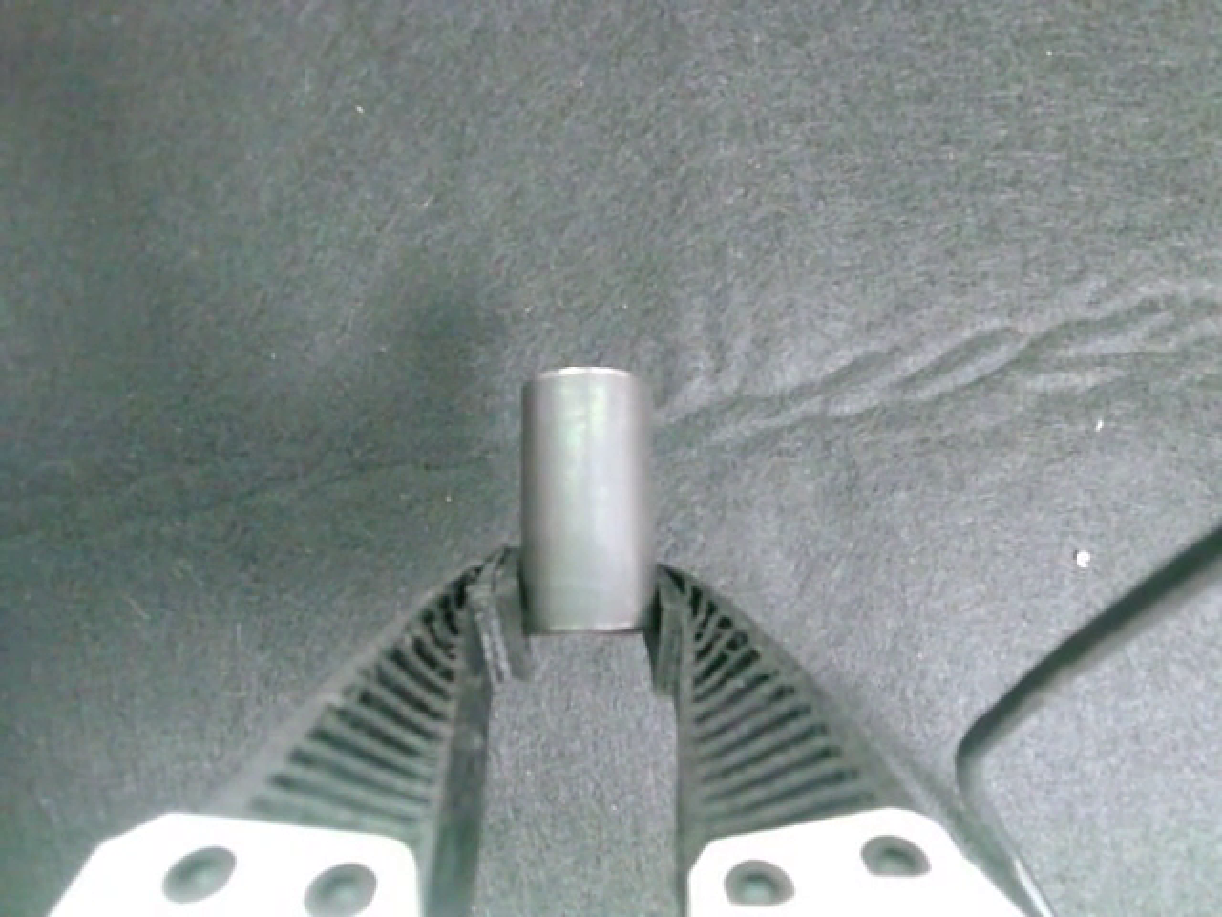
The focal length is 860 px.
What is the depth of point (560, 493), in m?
0.125
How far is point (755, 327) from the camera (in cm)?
17.0
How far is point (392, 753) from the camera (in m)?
0.090
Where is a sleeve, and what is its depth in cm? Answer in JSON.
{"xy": [589, 476], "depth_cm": 12.6}
